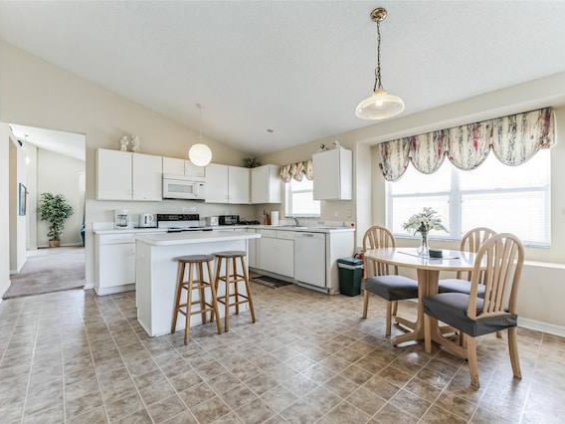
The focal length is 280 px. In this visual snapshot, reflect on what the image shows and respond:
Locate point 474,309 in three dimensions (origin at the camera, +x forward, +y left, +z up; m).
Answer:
(1.87, -1.26, -0.63)

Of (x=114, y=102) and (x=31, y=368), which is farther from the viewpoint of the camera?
(x=114, y=102)

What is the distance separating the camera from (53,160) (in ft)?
28.9

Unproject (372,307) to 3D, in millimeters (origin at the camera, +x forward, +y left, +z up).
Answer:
(3456, -1087, -1149)

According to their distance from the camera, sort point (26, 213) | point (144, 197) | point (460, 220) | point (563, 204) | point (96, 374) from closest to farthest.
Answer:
point (96, 374) < point (563, 204) < point (460, 220) < point (144, 197) < point (26, 213)

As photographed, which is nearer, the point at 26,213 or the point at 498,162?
the point at 498,162

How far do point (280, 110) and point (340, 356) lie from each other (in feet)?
10.7

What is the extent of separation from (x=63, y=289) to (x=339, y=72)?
4.81 metres

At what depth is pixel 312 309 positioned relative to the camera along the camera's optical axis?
337 cm

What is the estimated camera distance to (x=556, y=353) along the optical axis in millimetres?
2292

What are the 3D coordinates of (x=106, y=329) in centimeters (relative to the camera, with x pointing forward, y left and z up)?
(275, 171, -115)

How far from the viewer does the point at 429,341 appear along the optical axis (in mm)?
2332

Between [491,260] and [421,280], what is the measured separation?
640mm

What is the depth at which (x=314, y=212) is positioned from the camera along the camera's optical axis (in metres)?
5.11

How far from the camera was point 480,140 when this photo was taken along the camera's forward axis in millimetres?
3283

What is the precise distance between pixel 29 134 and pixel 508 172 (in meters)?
8.77

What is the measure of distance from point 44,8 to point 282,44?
8.51ft

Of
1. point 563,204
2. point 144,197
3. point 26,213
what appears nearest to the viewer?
point 563,204

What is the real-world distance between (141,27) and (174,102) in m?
1.51

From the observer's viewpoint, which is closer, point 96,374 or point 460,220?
point 96,374

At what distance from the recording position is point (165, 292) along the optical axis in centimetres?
267

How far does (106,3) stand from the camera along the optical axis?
277cm

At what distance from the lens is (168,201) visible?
199 inches
